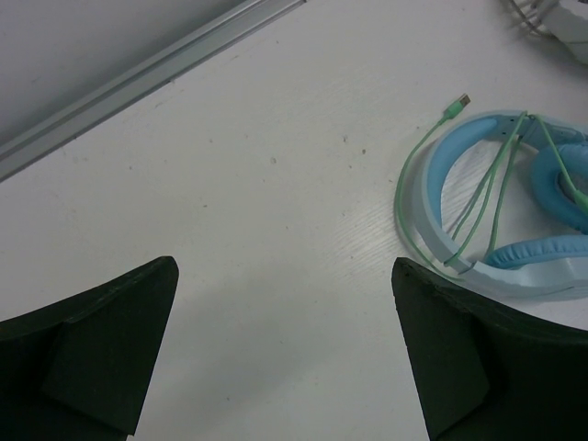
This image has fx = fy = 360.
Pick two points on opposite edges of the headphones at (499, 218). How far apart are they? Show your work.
True size ≈ 19.1 cm
Opposite edges: (499, 111), (499, 294)
Size in pixels = 294 - 111 = 183 px
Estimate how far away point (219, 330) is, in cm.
41.1
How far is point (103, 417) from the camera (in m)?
0.10
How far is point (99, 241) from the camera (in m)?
0.43
